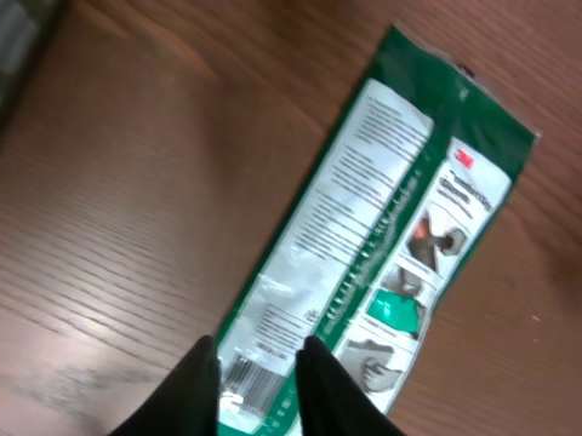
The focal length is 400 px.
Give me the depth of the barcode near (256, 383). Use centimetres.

25.4 cm.

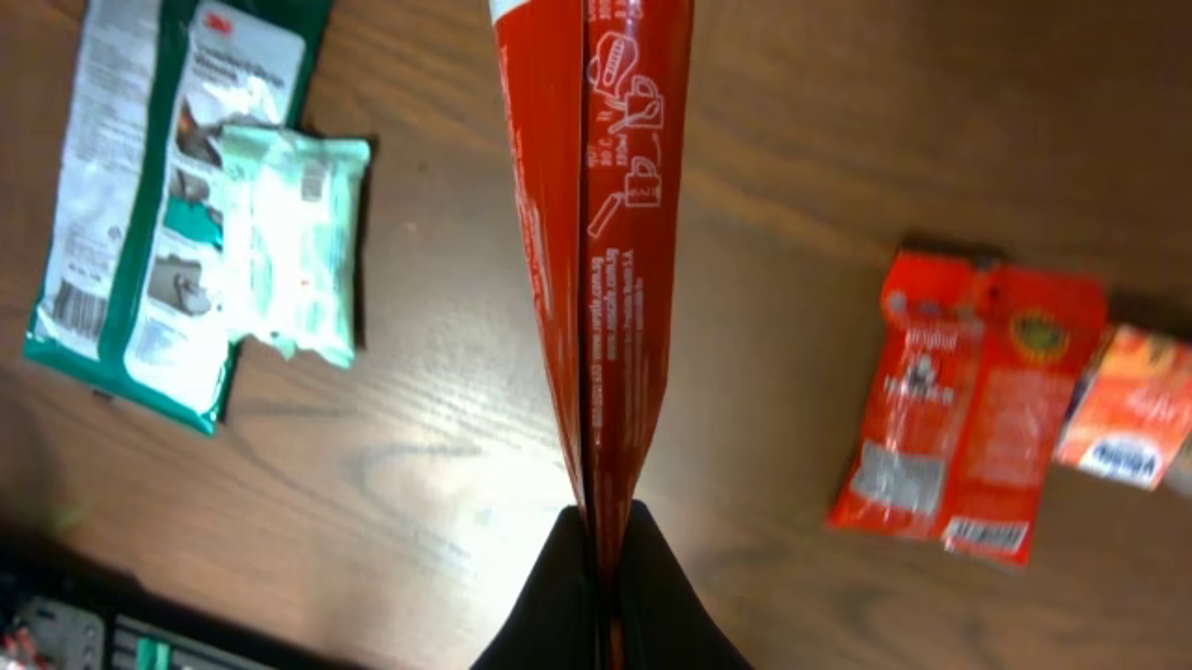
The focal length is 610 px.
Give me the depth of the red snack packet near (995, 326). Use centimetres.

30.4 cm.

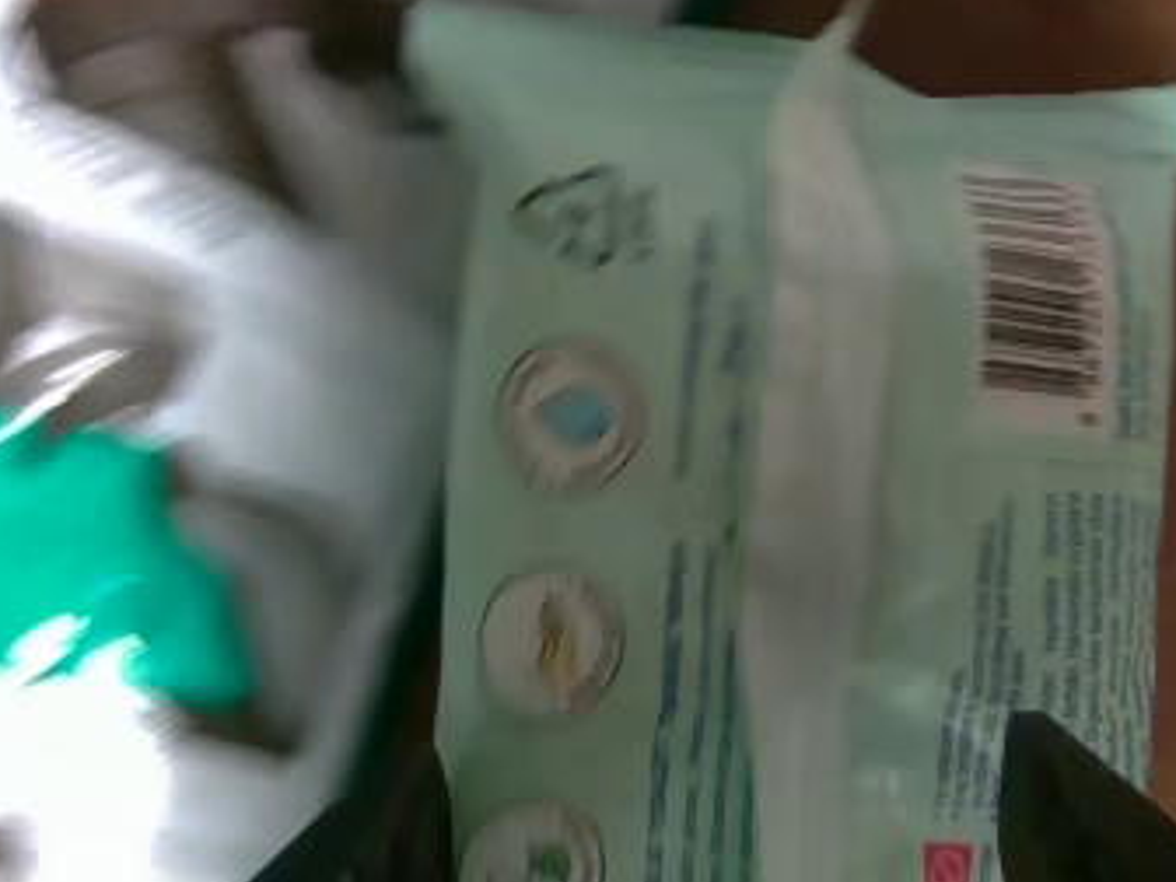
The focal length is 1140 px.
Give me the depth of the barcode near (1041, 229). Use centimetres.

10.6 cm.

